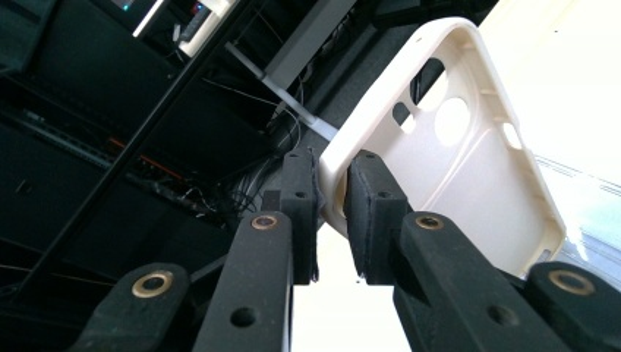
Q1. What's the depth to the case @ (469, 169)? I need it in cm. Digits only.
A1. 15.2

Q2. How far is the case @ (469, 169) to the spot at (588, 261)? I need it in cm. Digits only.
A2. 10.1

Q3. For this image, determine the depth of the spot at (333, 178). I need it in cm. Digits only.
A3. 10.1

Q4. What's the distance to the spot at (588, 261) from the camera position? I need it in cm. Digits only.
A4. 18.0

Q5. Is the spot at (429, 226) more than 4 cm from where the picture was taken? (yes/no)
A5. yes

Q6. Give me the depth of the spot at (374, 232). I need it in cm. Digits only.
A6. 8.2

